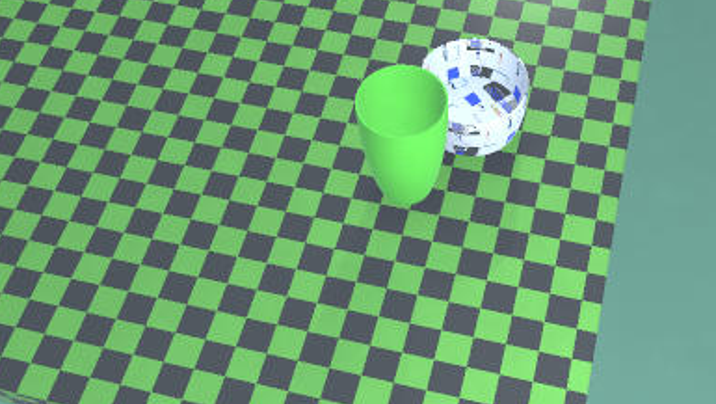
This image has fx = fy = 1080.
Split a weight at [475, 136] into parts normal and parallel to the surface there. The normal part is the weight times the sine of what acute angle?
3°
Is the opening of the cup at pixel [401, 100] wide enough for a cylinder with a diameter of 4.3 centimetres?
yep
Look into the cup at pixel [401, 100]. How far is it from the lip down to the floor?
13.0 centimetres
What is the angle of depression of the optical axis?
57°
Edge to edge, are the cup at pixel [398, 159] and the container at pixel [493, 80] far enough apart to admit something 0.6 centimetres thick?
yep
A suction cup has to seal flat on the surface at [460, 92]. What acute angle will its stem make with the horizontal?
90°
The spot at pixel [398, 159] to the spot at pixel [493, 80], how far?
21.6 centimetres
